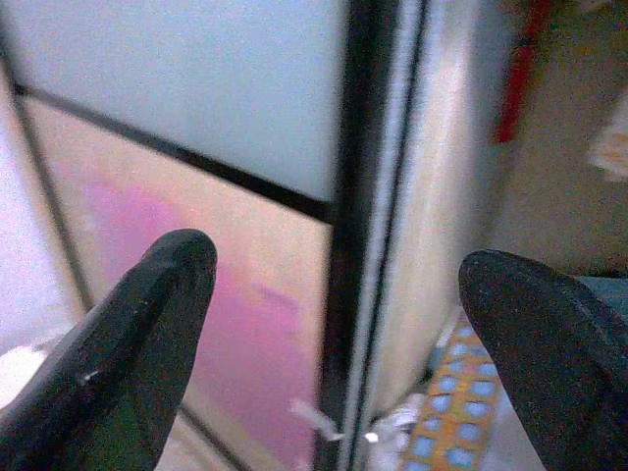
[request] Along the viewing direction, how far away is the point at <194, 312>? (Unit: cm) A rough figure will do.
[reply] 9cm.
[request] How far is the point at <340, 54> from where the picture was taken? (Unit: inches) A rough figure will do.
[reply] 11in.
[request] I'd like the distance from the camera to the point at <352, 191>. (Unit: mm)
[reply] 312mm.
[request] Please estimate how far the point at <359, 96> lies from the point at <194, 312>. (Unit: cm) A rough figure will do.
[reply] 22cm.
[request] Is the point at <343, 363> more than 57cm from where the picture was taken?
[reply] No.
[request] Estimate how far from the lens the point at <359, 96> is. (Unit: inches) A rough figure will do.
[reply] 11in.
